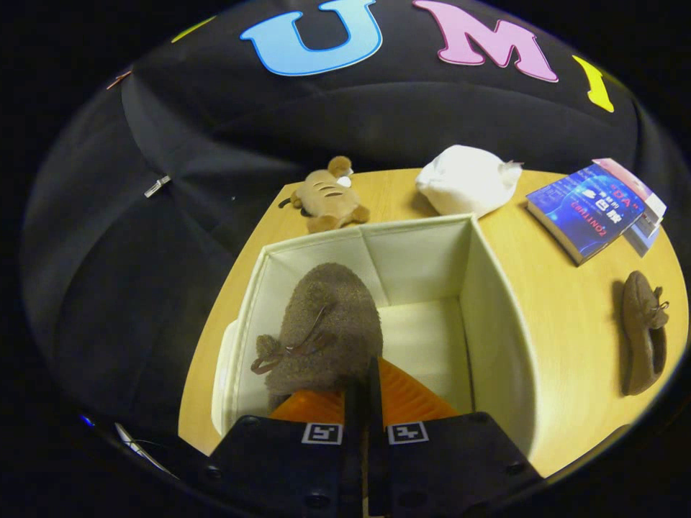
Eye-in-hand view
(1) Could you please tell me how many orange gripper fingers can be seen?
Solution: There are two orange gripper fingers.
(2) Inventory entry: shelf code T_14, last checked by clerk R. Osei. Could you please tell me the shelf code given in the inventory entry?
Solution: T_14
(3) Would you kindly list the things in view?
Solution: In view are a gripper, an open cream box, two brown shoes, a tan striped plush toy, a white plush toy, a blue book, a wooden table and colourful letters on a black backdrop.
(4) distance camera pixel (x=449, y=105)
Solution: 15.7 inches
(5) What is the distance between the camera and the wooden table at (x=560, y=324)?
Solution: 8.3 inches
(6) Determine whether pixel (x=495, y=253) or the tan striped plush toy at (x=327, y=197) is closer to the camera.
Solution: Pixel (x=495, y=253)
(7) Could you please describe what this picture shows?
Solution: A gripper with orange fingers reaches into an open cream-coloured box holding a fuzzy brown shoe, on a wooden table with soft toys, a blue book and another brown shoe around it.
